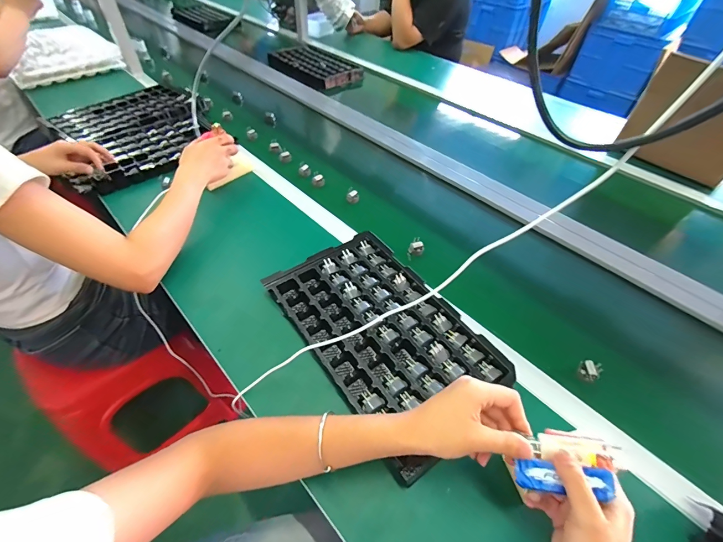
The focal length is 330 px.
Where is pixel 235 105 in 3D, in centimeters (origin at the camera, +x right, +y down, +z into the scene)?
(-41.3, -53.9, 108.5)

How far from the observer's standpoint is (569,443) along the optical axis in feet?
1.022

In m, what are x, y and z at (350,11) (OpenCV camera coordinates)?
(-0.047, -1.118, 1.433)

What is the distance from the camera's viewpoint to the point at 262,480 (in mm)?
372

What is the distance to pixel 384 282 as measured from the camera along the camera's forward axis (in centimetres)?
55.3

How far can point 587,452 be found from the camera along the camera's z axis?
1.005 feet

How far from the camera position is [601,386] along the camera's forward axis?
0.890 m

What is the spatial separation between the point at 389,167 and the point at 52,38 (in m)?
1.371

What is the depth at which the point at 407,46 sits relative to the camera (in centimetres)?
145.4

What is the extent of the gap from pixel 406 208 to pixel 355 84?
1.804ft

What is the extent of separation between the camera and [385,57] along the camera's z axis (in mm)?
1642

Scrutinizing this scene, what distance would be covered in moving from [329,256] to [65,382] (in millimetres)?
623

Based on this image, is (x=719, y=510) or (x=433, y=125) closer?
(x=719, y=510)

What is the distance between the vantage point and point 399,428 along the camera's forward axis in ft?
1.129

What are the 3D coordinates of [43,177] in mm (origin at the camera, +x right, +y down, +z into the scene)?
(-409, -120, 427)

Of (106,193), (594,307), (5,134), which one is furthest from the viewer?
(5,134)

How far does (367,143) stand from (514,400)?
1.593 meters

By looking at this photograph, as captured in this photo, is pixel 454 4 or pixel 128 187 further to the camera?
pixel 454 4

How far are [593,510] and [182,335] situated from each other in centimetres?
90.0

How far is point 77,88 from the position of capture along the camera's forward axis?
109.8 cm

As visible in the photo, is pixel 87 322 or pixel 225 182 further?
pixel 225 182

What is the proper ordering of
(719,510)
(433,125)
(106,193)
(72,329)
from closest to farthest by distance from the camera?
(719,510) → (72,329) → (106,193) → (433,125)

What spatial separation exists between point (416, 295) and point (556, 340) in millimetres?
700
